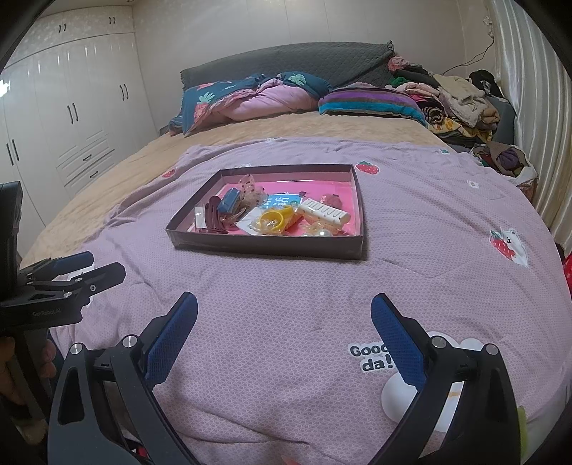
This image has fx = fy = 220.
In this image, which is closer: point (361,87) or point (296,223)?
point (296,223)
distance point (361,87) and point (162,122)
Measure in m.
2.527
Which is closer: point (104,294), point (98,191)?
point (104,294)
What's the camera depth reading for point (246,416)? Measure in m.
0.144
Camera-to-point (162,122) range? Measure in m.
2.322
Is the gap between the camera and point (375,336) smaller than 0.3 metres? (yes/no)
Yes.
